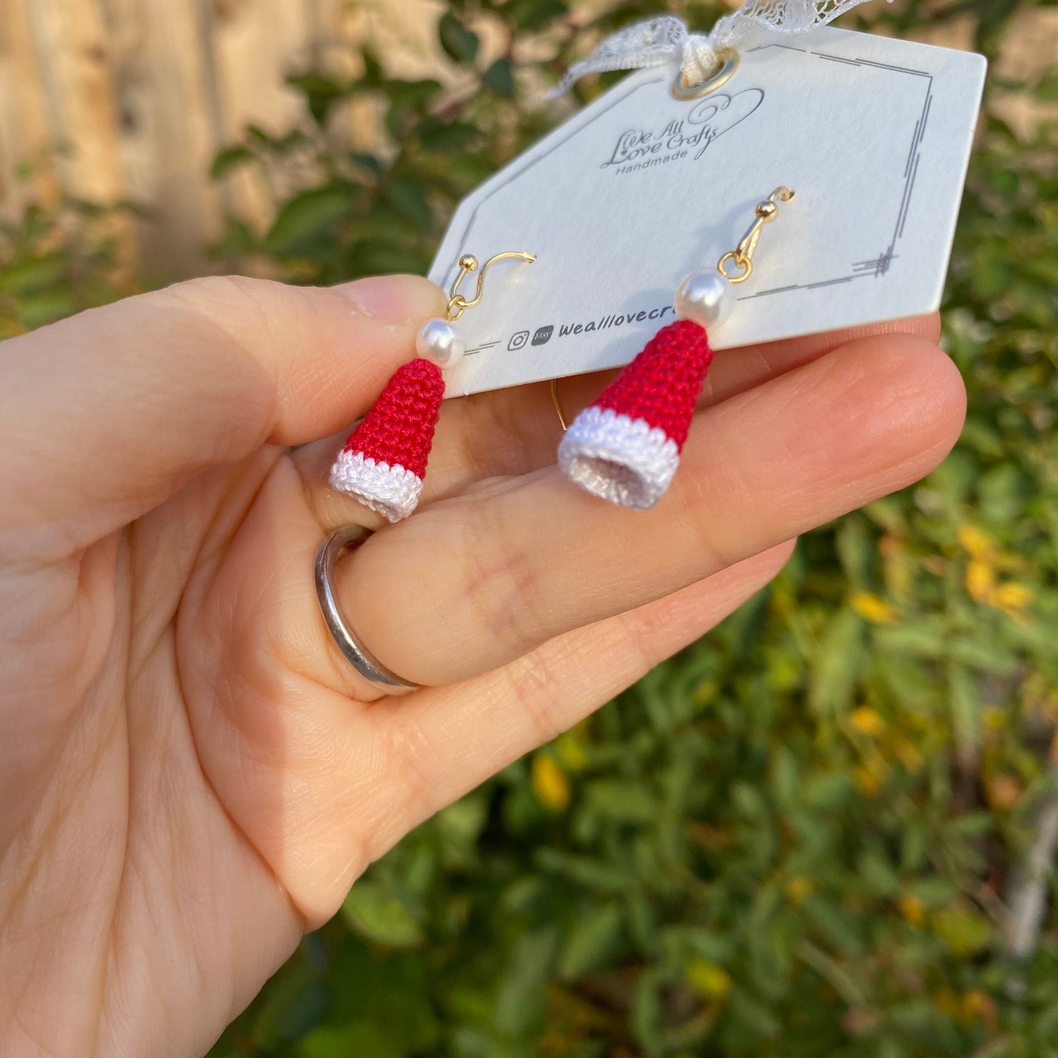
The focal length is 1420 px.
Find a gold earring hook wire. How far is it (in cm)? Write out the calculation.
Pixel: (753, 236)
Endpoints: (727, 278), (783, 187)
Apparent size = √((783 − 727)² + (278 − 187)²) = 107 px
Physical size ≈ 1.1 cm
Distance = focal length × physical size / apparent size = 1420 × 1.1 / 107 = 14.6 cm
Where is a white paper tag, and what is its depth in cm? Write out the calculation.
Pixel: (705, 197)
Endpoints: (446, 285), (976, 116)
Apparent size = √((976 − 446)² + (285 − 116)²) = 556 px
Physical size ≈ 6.2 cm
Distance = focal length × physical size / apparent size = 1420 × 6.2 / 556 = 15.8 cm
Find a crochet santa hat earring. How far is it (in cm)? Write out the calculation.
Pixel: (657, 387)
Endpoints: (597, 495), (777, 187)
Apparent size = √((777 − 597)² + (495 − 187)²) = 357 px
Physical size ≈ 3.7 cm
Distance = focal length × physical size / apparent size = 1420 × 3.7 / 357 = 14.7 cm
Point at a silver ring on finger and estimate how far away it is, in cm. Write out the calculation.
Pixel: (341, 623)
Endpoints: (323, 541), (383, 693)
Apparent size = √((383 − 323)² + (693 − 541)²) = 163 px
Physical size ≈ 2.0 cm
Distance = focal length × physical size / apparent size = 1420 × 2.0 / 163 = 17.4 cm
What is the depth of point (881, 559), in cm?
21.2
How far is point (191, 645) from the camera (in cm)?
18.5
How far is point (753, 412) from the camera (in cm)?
15.3
